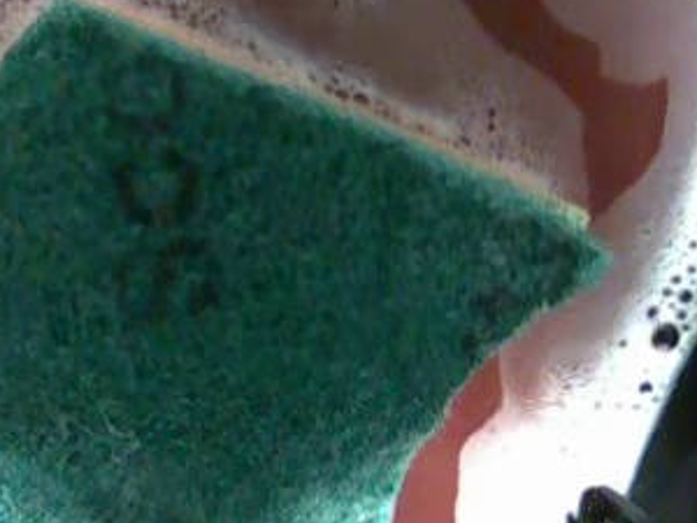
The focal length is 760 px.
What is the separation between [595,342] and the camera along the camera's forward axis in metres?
0.116

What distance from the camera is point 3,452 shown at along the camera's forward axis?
0.291ft

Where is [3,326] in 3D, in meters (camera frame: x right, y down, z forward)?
(-0.041, 0.008, 0.085)

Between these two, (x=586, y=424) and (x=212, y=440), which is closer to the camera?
(x=212, y=440)

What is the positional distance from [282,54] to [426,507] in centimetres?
7.0

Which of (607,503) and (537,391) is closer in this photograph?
(607,503)

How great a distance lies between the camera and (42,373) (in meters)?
0.086

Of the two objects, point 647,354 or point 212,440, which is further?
point 647,354

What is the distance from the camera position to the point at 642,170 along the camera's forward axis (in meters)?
0.110

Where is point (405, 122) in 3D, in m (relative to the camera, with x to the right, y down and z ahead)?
(0.007, -0.018, 0.101)

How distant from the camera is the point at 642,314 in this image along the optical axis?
0.117 meters

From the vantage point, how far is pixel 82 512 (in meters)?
0.091

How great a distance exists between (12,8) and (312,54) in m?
0.036

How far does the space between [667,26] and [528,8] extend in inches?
0.79

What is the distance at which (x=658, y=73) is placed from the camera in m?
0.107

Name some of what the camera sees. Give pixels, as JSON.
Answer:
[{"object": "green sponge", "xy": [191, 324]}]

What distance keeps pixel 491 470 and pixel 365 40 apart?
2.61 inches

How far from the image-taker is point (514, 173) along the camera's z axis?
10.6cm
